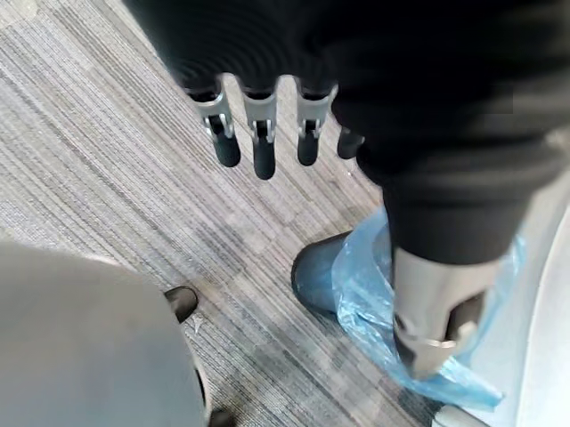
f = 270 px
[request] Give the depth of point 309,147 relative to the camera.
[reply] 16.4 centimeters.
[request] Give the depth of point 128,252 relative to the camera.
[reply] 50.1 centimeters.
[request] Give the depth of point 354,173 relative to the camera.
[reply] 71.8 centimeters.
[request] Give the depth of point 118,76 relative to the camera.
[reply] 54.0 centimeters.
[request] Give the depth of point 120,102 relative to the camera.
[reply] 53.4 centimeters.
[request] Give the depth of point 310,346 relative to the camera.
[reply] 60.4 centimeters.
